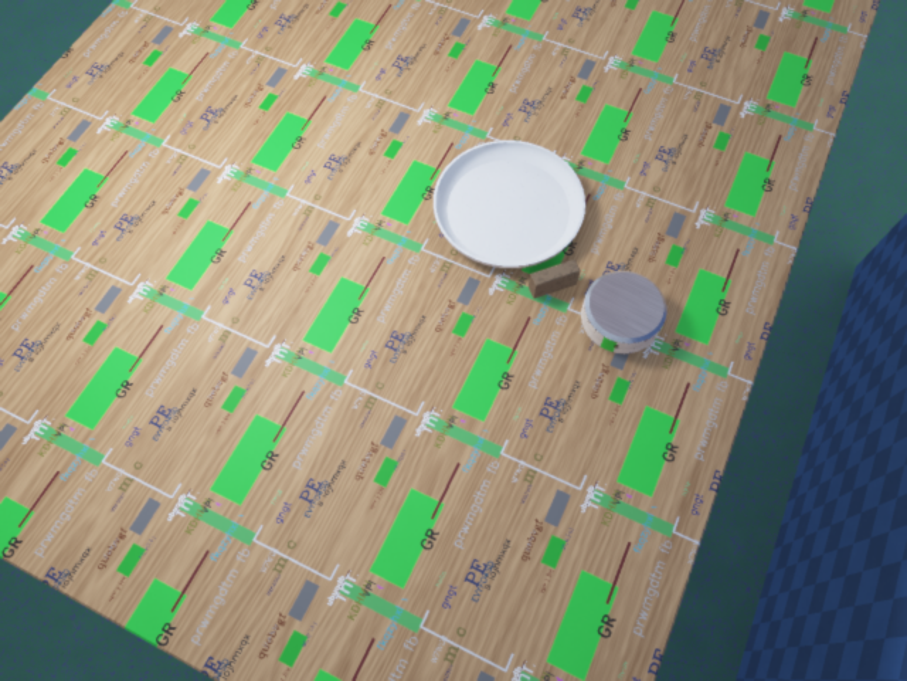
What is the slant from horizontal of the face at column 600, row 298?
0°

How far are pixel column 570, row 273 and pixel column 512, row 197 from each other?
132 mm

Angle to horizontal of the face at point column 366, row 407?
0°

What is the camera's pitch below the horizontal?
65°

